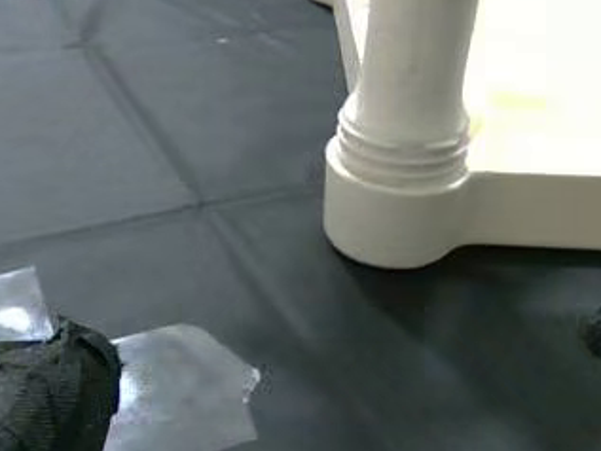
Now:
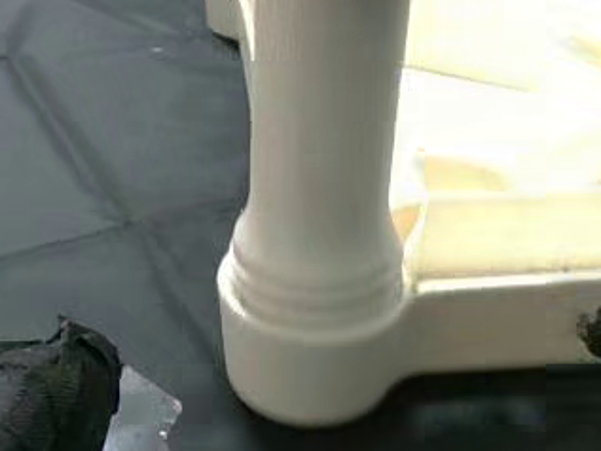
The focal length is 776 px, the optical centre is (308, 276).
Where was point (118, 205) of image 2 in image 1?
[192, 186]
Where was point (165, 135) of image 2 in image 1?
[234, 122]
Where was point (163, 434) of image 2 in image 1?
[245, 400]
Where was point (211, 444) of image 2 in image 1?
[287, 409]
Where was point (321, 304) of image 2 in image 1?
moved
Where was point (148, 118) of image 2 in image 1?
[218, 105]
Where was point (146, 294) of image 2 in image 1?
[222, 269]
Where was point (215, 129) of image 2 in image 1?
[281, 119]
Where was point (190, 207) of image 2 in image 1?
[260, 191]
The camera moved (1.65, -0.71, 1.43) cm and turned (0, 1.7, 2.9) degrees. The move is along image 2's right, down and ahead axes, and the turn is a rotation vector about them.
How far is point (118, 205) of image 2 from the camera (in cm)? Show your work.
Same point in image 1: (192, 186)
Lens distortion: small
Without the rotation = (192, 186) rotated by (0, -1.7, -2.9) degrees = (164, 192)
Shift in x = 164 - 118 = 46 px
Pixels from centre = 164 - 308 = -144 px
Depth = (focal length · move right - pixels from centre · move ahead) / shift = (776 · 1.65 - (-144) · 1.43) / 46 = (1280.4 - (-205.92)) / 46 = 1486.32 / 46 = 32.3 cm
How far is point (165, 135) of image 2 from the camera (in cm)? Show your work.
Same point in image 1: (234, 122)
Lens distortion: small
Without the rotation = (234, 122) rotated by (0, -1.7, -2.9) degrees = (203, 126)
Shift in x = 203 - 165 = 38 px
Pixels from centre = 203 - 308 = -105 px
Depth = (focal length · move right - pixels from centre · move ahead) / shift = (776 · 1.65 - (-105) · 1.43) / 38 = (1280.4 - (-150.15)) / 38 = 1430.55 / 38 = 37.6 cm
